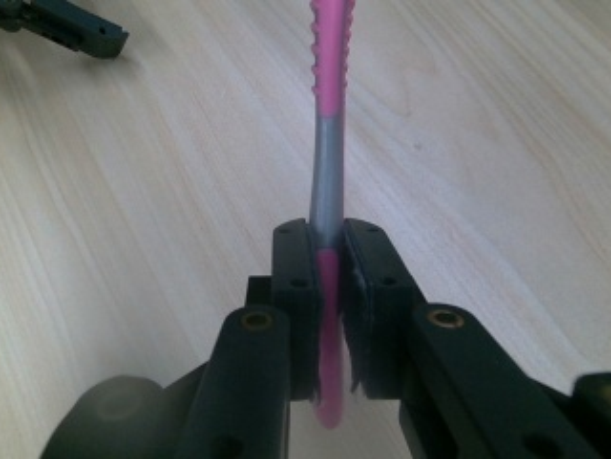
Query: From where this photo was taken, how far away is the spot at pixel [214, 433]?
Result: About 4.8 cm.
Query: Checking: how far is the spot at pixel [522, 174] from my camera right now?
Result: About 16.7 cm.
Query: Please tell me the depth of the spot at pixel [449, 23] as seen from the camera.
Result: About 18.6 cm.
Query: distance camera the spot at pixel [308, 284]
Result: About 7.8 cm.
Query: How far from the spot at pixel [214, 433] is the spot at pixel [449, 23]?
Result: About 19.4 cm.
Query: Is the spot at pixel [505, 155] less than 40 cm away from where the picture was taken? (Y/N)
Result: Y.
